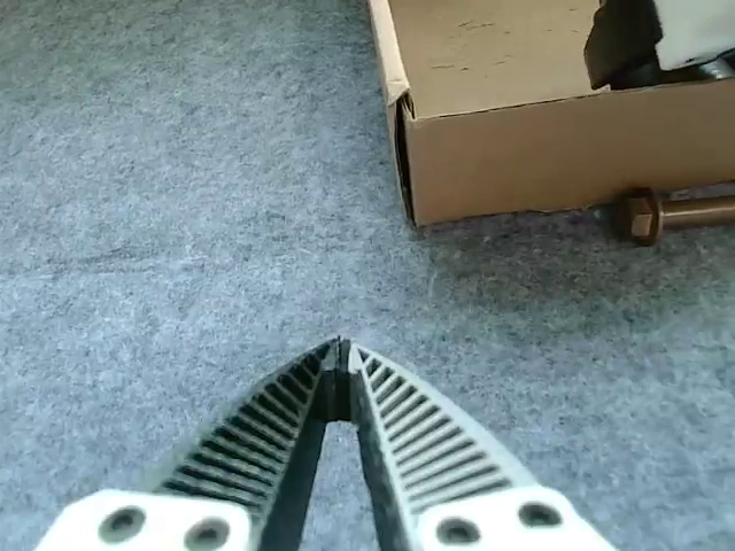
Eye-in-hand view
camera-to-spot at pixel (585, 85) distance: 22 cm
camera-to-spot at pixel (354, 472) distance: 16 cm
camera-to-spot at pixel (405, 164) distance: 17 cm
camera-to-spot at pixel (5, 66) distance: 29 cm
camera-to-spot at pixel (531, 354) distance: 17 cm
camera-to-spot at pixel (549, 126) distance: 15 cm
